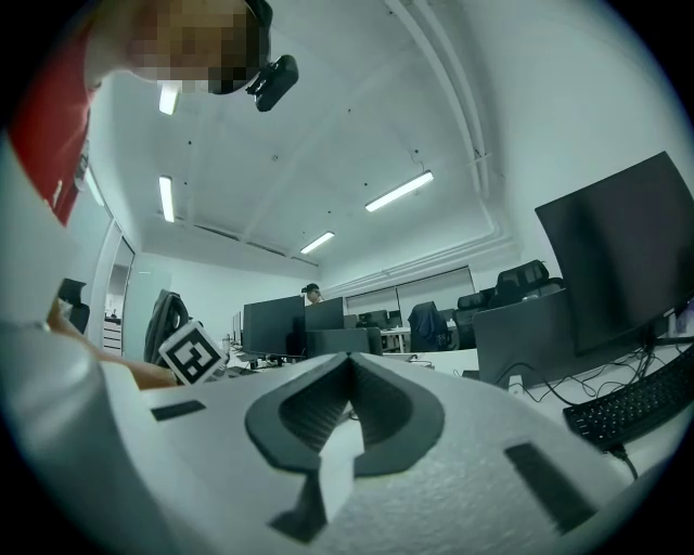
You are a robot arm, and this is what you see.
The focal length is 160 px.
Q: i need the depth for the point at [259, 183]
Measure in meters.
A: 2.490m
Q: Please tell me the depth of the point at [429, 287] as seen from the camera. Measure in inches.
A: 130.0in
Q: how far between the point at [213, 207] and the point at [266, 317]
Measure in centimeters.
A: 340.0cm
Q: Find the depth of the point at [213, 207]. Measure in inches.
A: 109.3in
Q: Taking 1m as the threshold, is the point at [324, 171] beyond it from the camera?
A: yep
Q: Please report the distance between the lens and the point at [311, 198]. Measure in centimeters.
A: 305.5cm
